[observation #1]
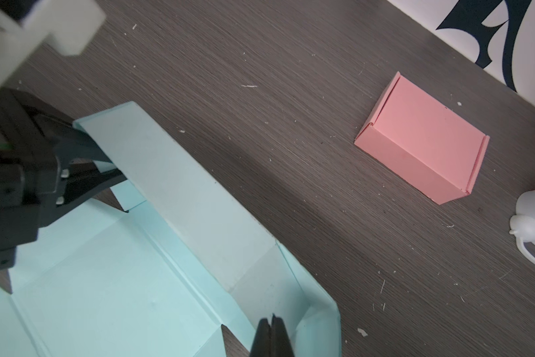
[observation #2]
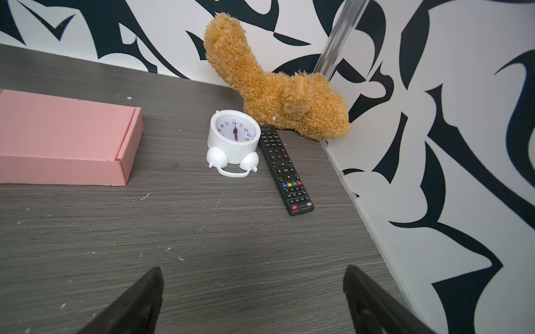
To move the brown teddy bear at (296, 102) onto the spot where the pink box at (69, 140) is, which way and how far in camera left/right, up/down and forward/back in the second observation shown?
left: 28.6 cm, then down: 8.0 cm, then back: 11.7 cm
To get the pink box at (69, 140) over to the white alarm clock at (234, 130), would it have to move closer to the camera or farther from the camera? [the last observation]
farther
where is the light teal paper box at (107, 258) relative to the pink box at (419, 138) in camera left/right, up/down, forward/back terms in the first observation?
left: 35.2 cm, then down: 12.7 cm, then back: 7.0 cm
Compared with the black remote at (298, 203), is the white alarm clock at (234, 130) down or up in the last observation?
up
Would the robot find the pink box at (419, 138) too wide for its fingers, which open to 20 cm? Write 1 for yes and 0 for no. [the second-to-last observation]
0
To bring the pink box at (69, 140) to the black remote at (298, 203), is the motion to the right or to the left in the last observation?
right
